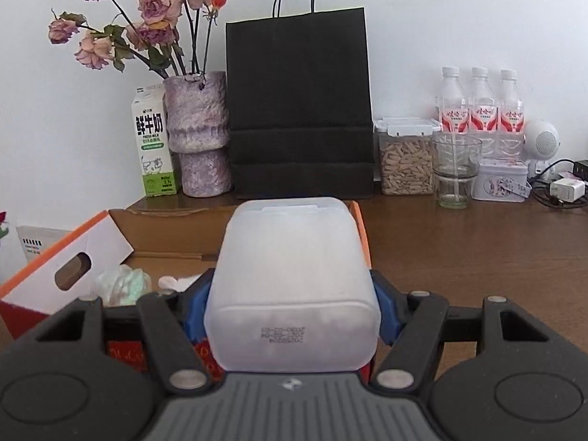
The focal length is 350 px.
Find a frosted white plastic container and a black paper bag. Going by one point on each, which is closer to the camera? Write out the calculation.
Frosted white plastic container: pixel (291, 285), depth ~ 10.0 cm
Black paper bag: pixel (300, 101), depth ~ 58.5 cm
Compare the depths: 10.0 < 58.5
Closer: frosted white plastic container
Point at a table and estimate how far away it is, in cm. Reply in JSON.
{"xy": [530, 276], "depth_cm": 32.2}
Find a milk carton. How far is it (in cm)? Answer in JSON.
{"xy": [153, 145], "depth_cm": 68.3}
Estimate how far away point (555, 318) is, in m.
0.250
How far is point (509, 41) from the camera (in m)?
0.556
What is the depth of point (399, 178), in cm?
59.3
